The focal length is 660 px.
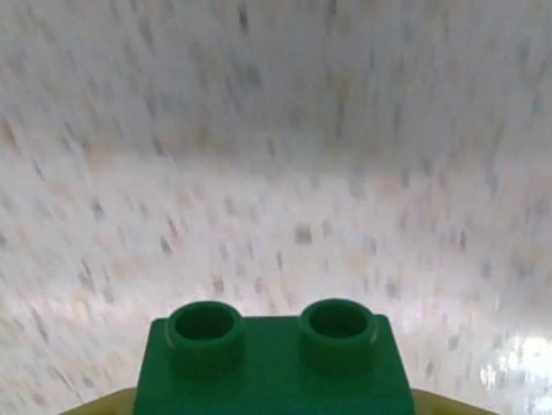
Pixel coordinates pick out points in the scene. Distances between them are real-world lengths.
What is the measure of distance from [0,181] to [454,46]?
4.00 inches

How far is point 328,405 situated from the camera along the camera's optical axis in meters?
0.075

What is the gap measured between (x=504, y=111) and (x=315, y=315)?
0.240 ft

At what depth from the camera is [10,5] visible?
0.131m

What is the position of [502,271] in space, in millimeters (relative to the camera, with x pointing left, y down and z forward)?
(-51, 14, 148)

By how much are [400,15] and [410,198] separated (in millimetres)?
39

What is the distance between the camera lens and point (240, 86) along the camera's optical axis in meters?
0.136

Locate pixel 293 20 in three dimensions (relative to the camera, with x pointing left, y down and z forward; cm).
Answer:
(-0.4, -3.8, 13.1)

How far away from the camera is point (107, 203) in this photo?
0.145 m

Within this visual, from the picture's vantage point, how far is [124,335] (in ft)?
0.510

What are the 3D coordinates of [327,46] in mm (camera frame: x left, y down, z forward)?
(-10, -33, 132)

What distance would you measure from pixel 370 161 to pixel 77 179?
0.064 metres

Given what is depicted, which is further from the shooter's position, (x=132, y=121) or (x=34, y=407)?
(x=34, y=407)

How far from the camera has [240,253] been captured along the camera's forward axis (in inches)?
5.82

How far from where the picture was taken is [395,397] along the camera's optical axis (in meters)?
0.077

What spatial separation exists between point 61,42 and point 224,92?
3.6cm

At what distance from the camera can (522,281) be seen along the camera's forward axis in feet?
0.486

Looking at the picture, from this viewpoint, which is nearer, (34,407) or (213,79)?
(213,79)

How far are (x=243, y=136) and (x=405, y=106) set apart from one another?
0.035m

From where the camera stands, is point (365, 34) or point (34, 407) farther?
point (34, 407)

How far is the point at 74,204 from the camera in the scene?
145 mm
